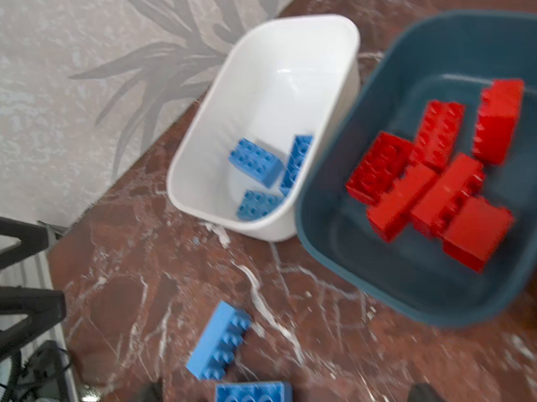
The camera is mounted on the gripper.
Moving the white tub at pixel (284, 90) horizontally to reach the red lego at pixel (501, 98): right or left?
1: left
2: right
2: right
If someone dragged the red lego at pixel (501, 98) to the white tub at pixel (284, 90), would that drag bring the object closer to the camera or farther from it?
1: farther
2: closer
1: farther
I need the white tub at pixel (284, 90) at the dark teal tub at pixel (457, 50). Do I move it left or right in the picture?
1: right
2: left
1: right
